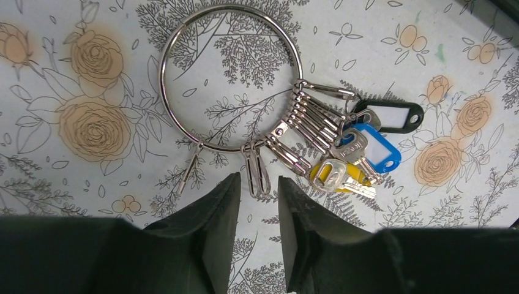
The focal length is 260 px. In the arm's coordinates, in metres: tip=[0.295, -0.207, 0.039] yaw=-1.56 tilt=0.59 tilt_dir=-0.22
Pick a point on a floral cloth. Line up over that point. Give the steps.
Floral cloth: pixel (96, 154)
Going straight down, the gripper lands at: (251, 167)
Offset right in the picture ≈ -0.094 m
Offset up in the picture ≈ 0.012 m
Picture right, in the arm's axes = (cos(yaw), sin(yaw)) = (cos(-1.56), sin(-1.56)) = (0.011, -1.000)
Picture up, in the arm's axes = (-sin(yaw), cos(yaw)) = (1.000, 0.011)
Move = offset right * picture right + offset up * picture up = -0.094 * (0.011, -1.000) + 0.012 * (1.000, 0.011) = (0.011, 0.094) m
New position = tip + move = (0.295, -0.207) + (0.011, 0.094) = (0.306, -0.113) m
Distance to move = sqrt(0.011^2 + 0.094^2) = 0.095 m
Lined up already (within 0.02 m)? 0.095 >= 0.02, so no
